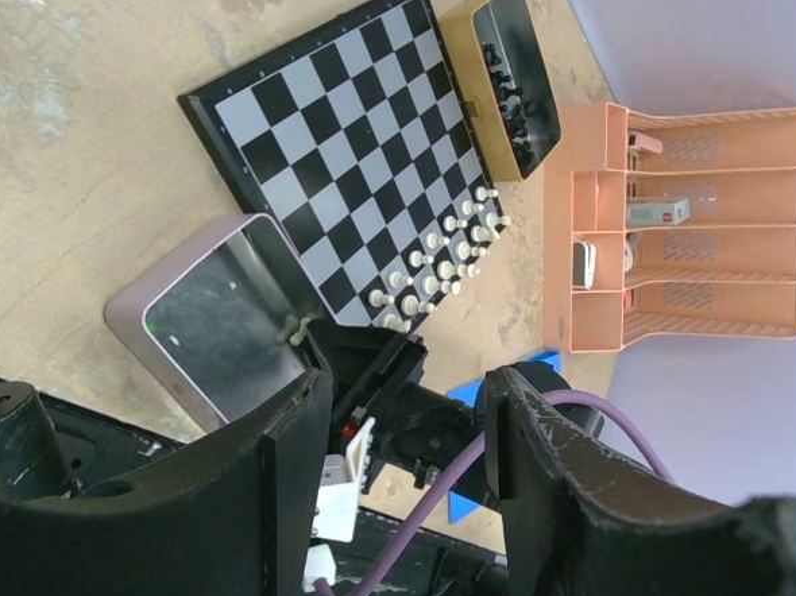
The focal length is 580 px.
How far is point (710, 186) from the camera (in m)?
0.939
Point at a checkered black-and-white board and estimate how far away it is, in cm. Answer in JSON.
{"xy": [331, 124], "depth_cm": 47.8}
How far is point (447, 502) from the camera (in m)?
0.664
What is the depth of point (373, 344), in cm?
42.7
